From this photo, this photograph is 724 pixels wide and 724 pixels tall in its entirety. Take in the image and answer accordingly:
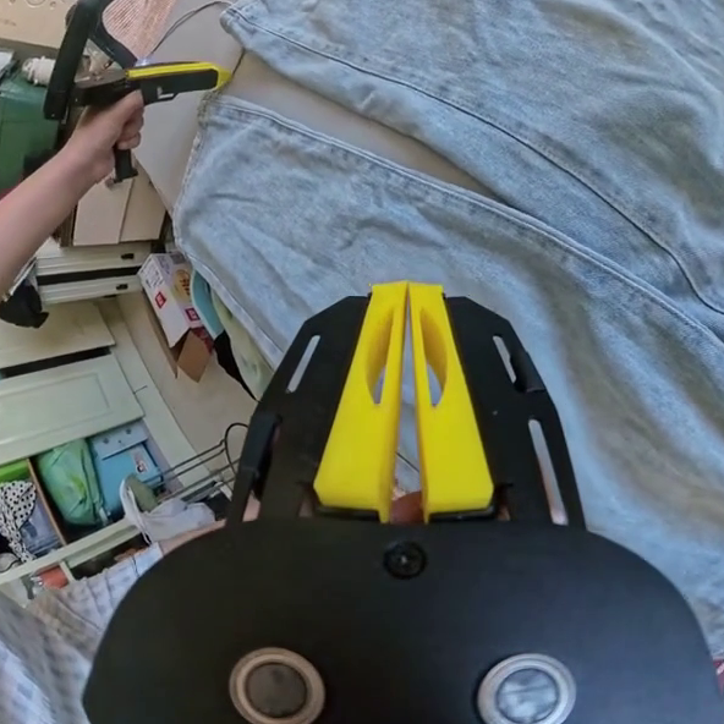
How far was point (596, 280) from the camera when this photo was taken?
0.551 ft

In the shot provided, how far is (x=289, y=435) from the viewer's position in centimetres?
7.6

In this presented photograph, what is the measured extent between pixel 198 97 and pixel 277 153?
0.723ft

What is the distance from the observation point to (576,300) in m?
0.181

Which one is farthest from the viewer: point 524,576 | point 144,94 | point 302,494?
point 144,94

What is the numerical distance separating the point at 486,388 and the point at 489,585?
45 millimetres

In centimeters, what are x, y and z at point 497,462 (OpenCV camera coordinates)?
(2.7, 2.2, 6.7)

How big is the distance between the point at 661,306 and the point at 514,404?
160 millimetres

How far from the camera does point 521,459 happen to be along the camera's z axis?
66 mm

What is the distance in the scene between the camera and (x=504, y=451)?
0.068m

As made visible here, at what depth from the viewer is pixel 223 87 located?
1.007 ft

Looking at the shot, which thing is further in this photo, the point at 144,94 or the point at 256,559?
the point at 144,94

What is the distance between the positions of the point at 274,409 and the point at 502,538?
5.5 cm

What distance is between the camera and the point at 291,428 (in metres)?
0.077

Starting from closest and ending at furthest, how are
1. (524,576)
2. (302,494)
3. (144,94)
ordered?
(524,576)
(302,494)
(144,94)

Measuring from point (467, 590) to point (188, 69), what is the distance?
0.437 metres

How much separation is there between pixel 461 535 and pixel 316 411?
41 mm

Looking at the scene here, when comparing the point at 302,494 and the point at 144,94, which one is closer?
the point at 302,494

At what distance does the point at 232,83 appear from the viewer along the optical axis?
29.8 cm

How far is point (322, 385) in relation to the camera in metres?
0.084

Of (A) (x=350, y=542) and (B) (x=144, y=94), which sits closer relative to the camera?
(A) (x=350, y=542)

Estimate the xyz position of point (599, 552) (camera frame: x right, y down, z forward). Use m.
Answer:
(0.038, 0.035, 0.046)

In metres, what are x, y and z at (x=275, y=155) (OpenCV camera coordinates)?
(-0.088, -0.190, 0.284)
